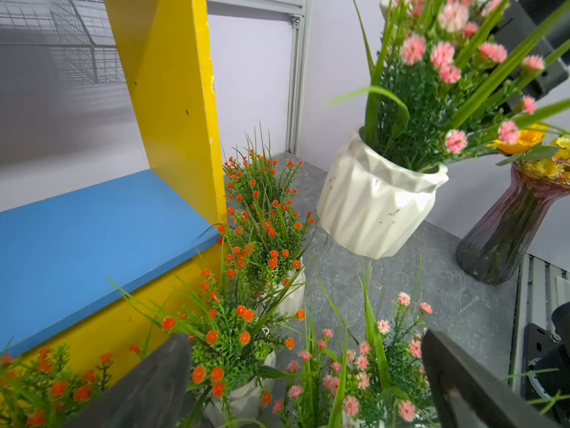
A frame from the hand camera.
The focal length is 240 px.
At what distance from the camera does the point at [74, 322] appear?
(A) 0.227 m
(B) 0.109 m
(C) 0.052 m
(A)

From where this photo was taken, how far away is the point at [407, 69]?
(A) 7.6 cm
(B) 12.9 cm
(B)

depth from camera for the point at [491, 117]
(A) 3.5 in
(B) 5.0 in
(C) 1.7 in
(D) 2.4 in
(B)

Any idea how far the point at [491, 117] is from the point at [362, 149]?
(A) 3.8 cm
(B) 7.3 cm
(B)

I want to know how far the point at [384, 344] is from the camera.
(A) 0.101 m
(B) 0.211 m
(B)

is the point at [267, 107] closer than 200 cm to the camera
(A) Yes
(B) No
(A)

